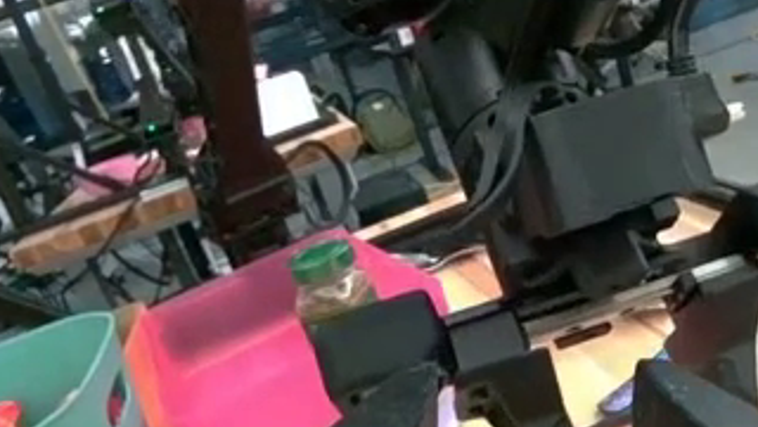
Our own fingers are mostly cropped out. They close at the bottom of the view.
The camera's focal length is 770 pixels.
find the forward offset of the jar located at 335,288 from the fingertips along the gripper's axis
Roughly is fine. Write numbers in words.
three hundred sixty-five millimetres

does the gripper need to shift left to line up with the jar located at 335,288
Yes or no?
yes

